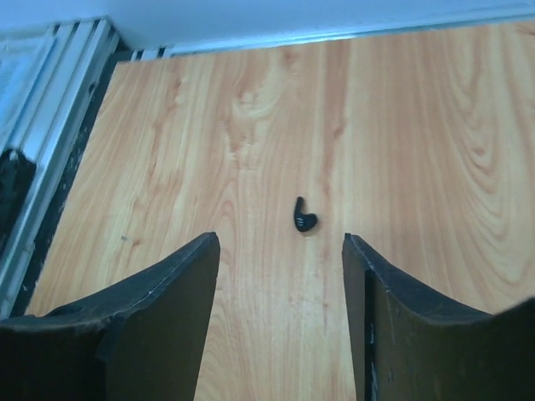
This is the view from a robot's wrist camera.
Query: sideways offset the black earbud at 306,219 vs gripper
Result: 0.018 meters right
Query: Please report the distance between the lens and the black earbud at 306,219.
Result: 0.289 meters
